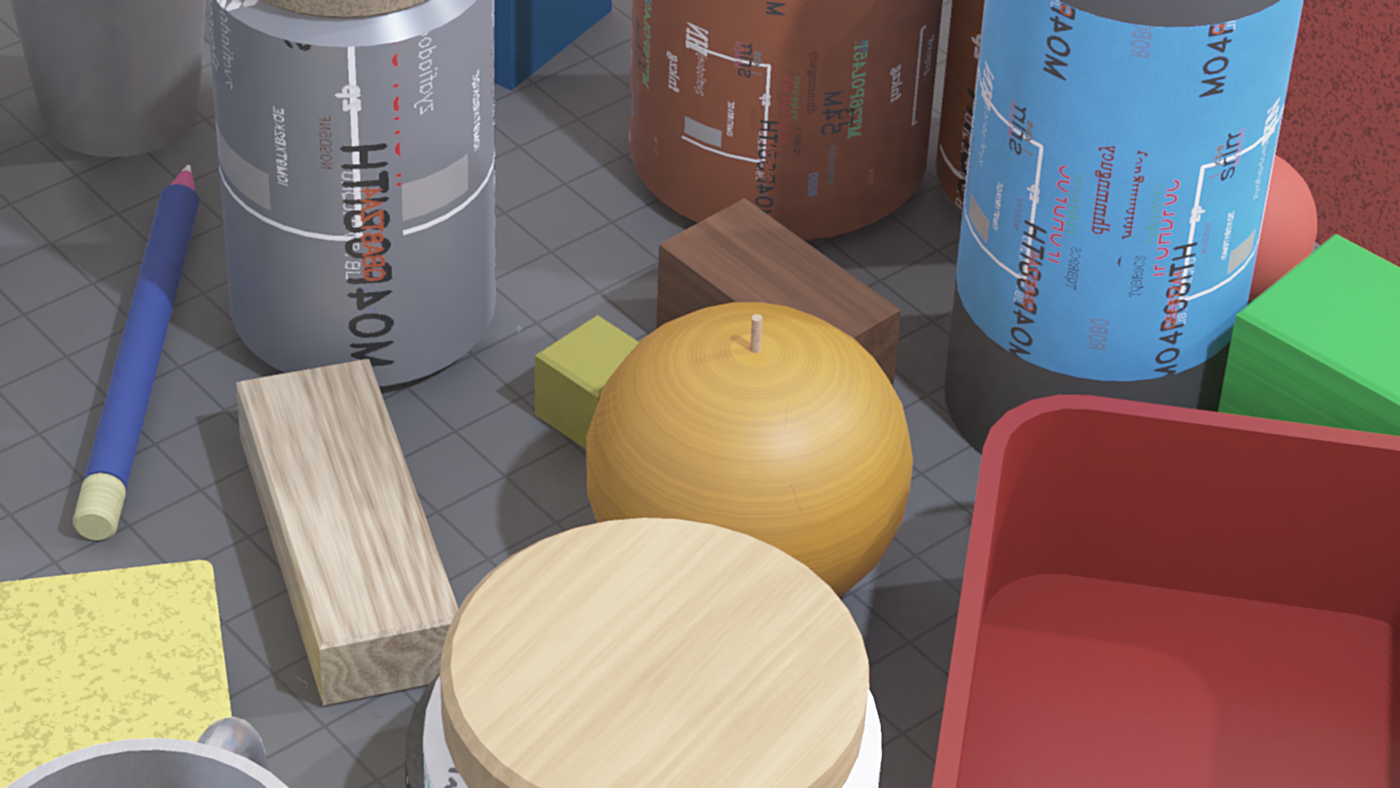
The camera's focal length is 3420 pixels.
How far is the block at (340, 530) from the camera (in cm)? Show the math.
Real span ≈ 3.8 cm
Edge pixels: (275, 551), (420, 506)
Apparent span = √((420 − 275)² + (551 − 506)²) = 152 px
Distance from the camera = focal length × real span ÷ apparent span = 3420 × 3.8 ÷ 152 = 85.5 cm
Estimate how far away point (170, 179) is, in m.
0.979
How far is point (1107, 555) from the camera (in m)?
0.861
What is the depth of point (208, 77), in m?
1.016
